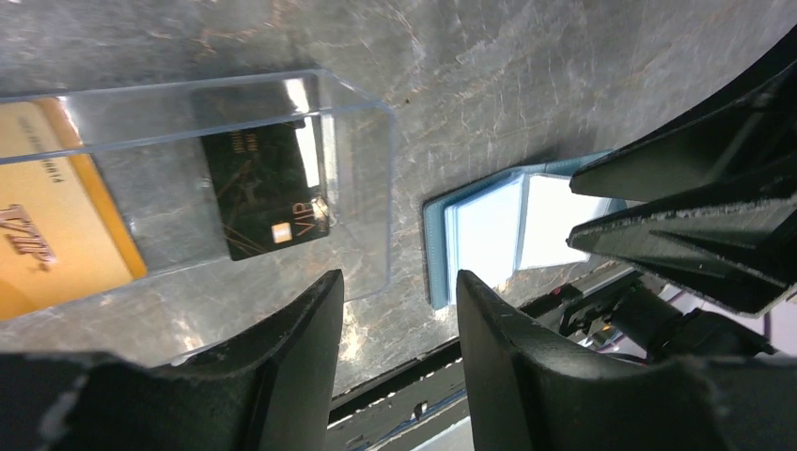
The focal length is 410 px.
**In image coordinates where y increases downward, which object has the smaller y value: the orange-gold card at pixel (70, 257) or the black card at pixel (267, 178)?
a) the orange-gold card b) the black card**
b

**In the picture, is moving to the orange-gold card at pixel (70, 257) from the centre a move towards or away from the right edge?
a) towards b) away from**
b

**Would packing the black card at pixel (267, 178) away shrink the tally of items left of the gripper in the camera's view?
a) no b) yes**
b

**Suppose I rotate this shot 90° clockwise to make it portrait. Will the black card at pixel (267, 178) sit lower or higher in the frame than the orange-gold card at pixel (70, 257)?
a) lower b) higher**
a

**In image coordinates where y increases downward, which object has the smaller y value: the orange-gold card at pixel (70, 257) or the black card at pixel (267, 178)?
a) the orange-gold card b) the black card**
b

